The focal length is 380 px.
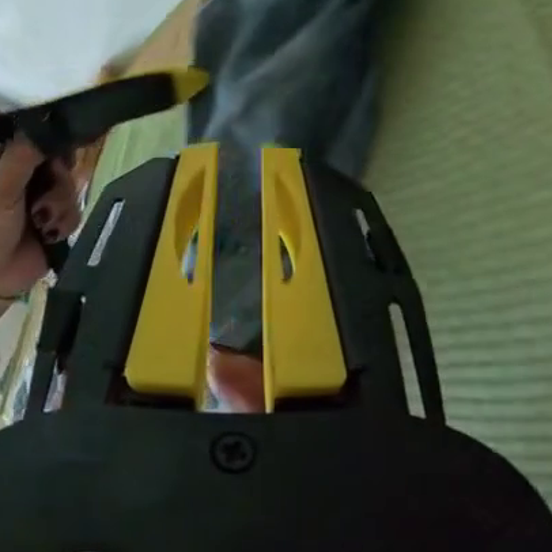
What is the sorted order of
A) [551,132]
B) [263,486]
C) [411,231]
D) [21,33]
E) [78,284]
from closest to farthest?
[263,486], [78,284], [551,132], [411,231], [21,33]

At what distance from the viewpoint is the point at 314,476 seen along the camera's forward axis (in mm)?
53

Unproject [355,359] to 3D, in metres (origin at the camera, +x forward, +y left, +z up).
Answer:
(0.073, -0.015, -0.016)

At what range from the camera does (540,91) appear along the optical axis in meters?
0.166

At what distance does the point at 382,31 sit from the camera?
0.258 meters

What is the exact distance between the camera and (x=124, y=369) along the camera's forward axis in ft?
0.222

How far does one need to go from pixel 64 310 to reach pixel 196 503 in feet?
0.148

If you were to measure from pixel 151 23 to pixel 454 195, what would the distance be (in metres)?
0.951

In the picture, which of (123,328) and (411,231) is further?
(411,231)

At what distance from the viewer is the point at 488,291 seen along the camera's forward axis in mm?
184

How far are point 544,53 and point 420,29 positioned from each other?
10.1 cm

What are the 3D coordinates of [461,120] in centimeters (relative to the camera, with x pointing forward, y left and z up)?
(20.2, -11.4, 8.6)

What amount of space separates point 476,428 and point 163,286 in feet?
0.578

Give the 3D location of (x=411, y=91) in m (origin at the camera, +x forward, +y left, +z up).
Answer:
(0.235, -0.097, 0.121)

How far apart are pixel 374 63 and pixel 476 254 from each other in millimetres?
166

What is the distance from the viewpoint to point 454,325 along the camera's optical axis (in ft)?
0.644

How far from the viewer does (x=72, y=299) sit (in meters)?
0.073

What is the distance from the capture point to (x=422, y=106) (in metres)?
0.226

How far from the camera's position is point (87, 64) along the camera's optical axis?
3.155 feet

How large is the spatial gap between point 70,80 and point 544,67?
132.1 centimetres

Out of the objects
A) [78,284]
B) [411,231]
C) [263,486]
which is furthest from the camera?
[411,231]

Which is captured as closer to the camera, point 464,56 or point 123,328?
point 123,328
